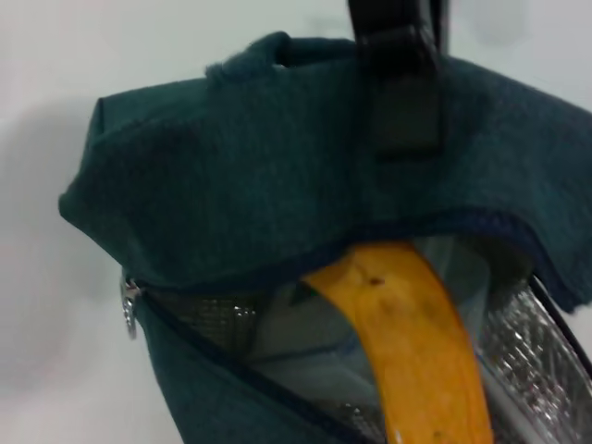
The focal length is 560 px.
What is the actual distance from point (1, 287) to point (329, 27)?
0.971 ft

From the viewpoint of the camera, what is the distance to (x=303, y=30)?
1.424 ft

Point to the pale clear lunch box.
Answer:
(305, 333)

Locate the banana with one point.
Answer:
[416, 351]

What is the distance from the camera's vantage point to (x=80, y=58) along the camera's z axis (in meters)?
0.39

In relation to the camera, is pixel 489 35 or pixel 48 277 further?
pixel 489 35

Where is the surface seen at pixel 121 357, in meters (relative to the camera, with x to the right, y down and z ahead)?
(-0.106, 0.079, 0.333)

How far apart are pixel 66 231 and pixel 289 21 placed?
226 mm

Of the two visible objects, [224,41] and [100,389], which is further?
[224,41]

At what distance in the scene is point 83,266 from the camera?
13.59 inches

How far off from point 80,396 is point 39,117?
18.1 centimetres

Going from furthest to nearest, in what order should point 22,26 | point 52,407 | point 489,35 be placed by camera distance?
point 489,35 → point 22,26 → point 52,407

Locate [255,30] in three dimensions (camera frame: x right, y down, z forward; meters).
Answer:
(-0.035, -0.147, 0.426)

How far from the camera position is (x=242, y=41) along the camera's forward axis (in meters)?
0.42

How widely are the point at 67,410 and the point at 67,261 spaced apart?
0.285ft

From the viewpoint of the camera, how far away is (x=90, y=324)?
0.34m

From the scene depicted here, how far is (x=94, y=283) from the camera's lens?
0.34 meters

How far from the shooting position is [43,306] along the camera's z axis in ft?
1.09

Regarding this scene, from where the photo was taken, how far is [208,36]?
420 millimetres
